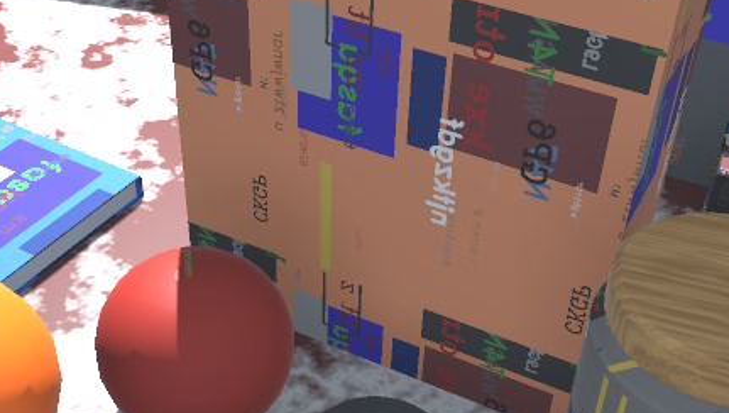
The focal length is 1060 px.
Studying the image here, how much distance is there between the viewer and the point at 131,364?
0.346 metres

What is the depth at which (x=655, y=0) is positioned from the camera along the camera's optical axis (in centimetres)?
28.4

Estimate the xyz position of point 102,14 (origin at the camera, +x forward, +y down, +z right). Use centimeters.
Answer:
(63.7, -11.4, -15.6)

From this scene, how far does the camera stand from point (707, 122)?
0.498 meters

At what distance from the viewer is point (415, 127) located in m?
0.343

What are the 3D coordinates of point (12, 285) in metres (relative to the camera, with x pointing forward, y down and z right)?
(0.438, 0.033, -0.146)

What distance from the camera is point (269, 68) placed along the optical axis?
0.359 meters

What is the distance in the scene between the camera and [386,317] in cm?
39.8

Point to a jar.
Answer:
(699, 412)

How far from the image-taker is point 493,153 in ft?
1.097

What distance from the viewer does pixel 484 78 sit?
321 millimetres
